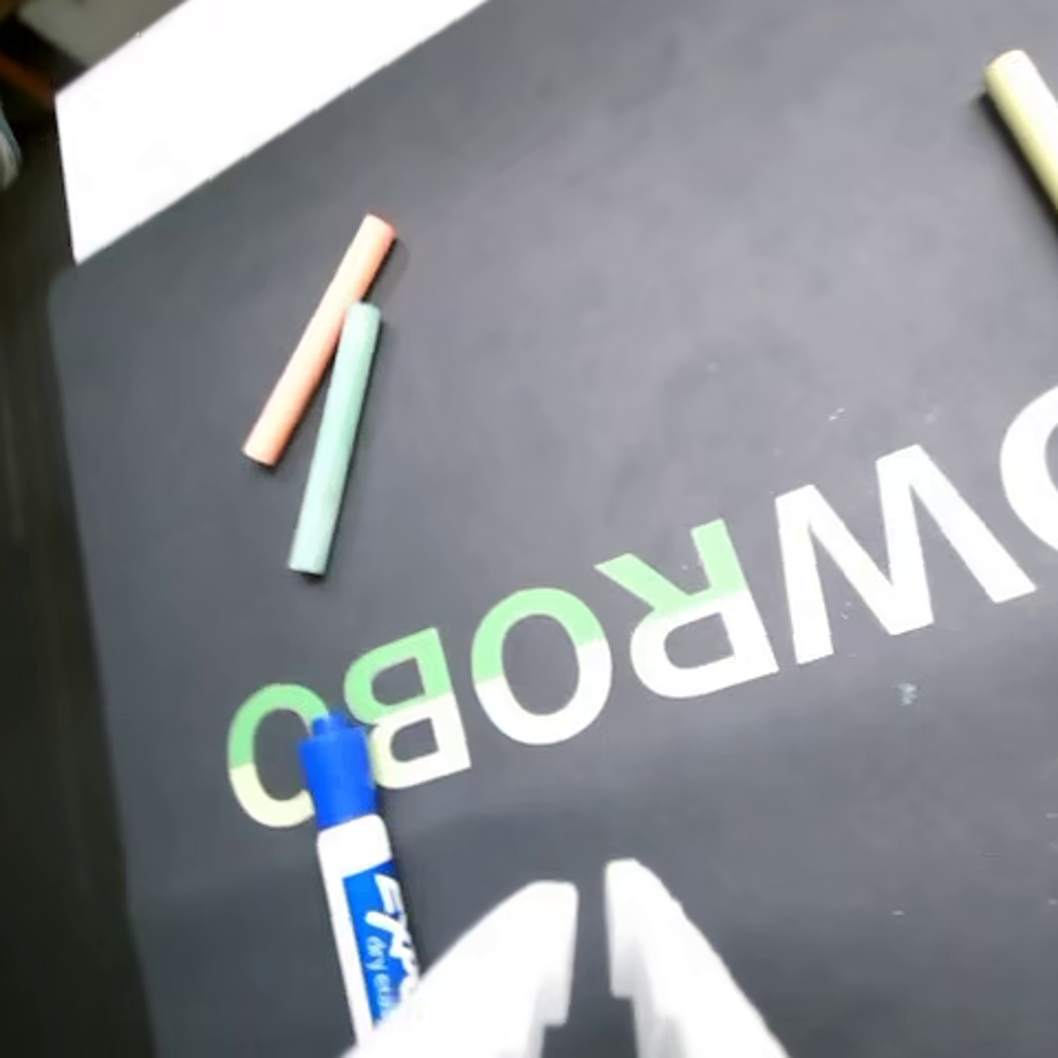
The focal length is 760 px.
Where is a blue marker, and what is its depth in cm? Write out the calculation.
Location: (373, 942)
Edge pixels: (322, 881), (393, 866)
Size in pixels = sqrt((393 - 322)^2 + (881 - 866)^2) = 73 px
Physical size ≈ 1.8 cm
Distance from the camera = focal length * physical size / size in pixels = 760 * 1.8 / 73 = 18.7 cm
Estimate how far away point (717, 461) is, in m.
0.190
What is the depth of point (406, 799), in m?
0.206
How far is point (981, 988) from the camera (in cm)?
15.7
